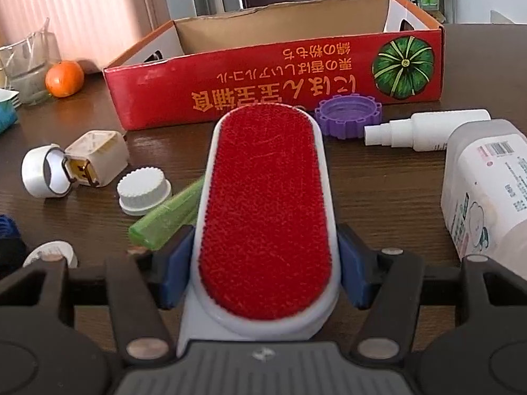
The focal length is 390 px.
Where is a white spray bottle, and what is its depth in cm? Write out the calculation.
Pixel: (428, 129)
Endpoints: (425, 111), (428, 151)
Size in the image = sqrt((428 - 425)**2 + (151 - 111)**2) = 40 px
Physical size ~ 2.9 cm
Depth = focal length * physical size / size in the image = 390 * 2.9 / 40 = 28.3 cm
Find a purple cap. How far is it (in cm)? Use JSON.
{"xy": [346, 116], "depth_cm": 30.1}
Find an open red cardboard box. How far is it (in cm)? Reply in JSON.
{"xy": [275, 82], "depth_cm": 35.1}
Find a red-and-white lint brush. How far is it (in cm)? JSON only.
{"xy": [267, 209], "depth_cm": 13.6}
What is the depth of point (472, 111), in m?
0.261
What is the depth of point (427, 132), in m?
0.263
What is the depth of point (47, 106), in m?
0.543
